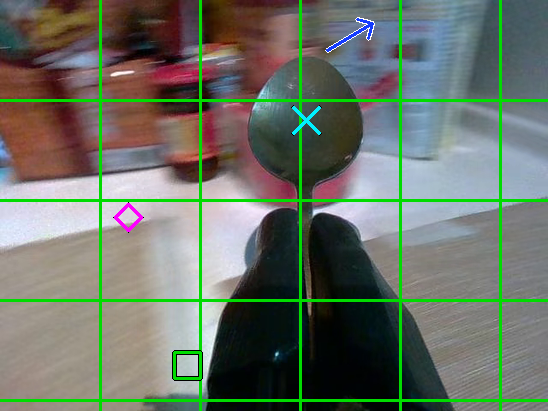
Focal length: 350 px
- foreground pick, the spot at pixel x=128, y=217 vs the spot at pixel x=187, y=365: The spot at pixel x=187, y=365.
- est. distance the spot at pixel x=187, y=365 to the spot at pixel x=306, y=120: 0.13 meters.
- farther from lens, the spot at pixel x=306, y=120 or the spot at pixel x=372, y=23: The spot at pixel x=372, y=23.
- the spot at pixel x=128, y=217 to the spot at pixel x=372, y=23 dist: 0.28 meters.
